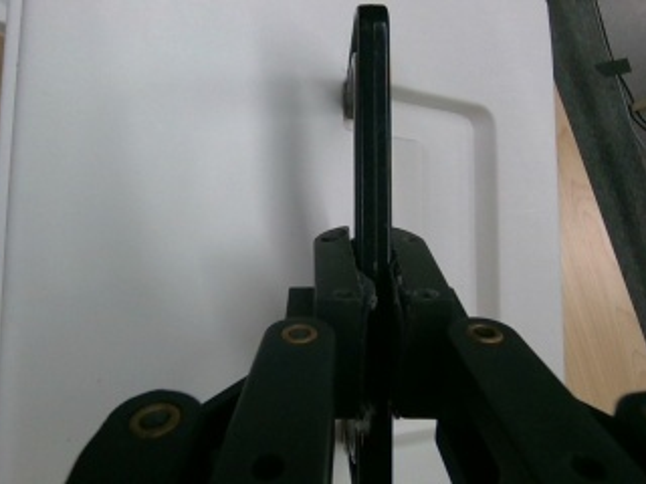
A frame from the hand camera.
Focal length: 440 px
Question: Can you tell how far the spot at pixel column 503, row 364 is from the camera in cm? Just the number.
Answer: 6.4

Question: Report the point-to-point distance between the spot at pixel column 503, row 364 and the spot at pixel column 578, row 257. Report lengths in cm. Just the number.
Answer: 38.3

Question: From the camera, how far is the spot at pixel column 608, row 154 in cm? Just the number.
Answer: 128.8

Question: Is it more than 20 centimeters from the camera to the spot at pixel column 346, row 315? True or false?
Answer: False.

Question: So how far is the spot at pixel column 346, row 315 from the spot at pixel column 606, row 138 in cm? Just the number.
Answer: 151.8

